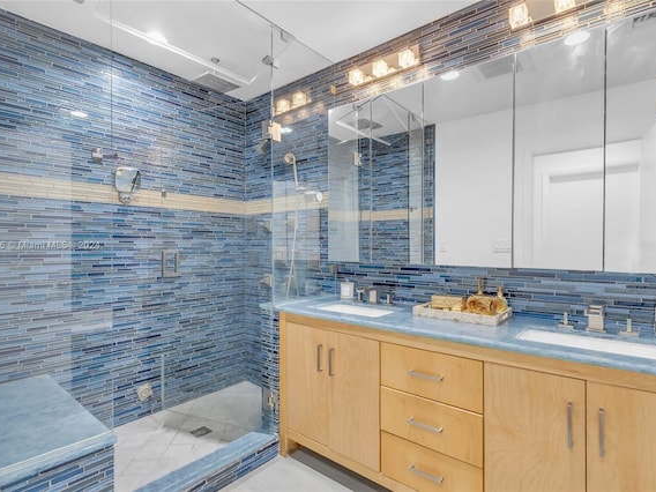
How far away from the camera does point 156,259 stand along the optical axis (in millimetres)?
2531

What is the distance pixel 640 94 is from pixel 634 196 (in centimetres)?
45

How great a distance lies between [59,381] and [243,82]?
6.71 ft

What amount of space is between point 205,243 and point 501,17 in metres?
2.29

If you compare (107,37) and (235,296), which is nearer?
(107,37)

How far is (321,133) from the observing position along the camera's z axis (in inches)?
104

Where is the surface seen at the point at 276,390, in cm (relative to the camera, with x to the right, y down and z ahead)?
(-33, 94, 235)

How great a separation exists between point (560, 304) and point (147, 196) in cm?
256

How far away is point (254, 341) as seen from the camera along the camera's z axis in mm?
2603

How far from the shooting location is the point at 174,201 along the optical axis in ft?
8.52

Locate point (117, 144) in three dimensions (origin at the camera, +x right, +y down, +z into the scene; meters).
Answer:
(-1.32, -0.63, 2.25)

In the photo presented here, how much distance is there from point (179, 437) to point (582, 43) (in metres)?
3.08

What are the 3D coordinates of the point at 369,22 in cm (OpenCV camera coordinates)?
(25, -135, 220)

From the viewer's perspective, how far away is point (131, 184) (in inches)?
93.3

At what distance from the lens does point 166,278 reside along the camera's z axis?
8.44 ft

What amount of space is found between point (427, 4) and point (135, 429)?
314 cm

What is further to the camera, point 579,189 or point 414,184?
point 414,184

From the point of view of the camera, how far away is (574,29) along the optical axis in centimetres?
179

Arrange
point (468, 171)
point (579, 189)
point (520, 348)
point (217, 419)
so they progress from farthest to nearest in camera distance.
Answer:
point (217, 419), point (468, 171), point (579, 189), point (520, 348)

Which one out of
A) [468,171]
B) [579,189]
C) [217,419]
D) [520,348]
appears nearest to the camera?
[520,348]

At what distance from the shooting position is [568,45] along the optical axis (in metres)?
1.76

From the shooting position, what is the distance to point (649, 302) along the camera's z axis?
1.61 meters

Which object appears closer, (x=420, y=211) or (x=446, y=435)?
(x=446, y=435)
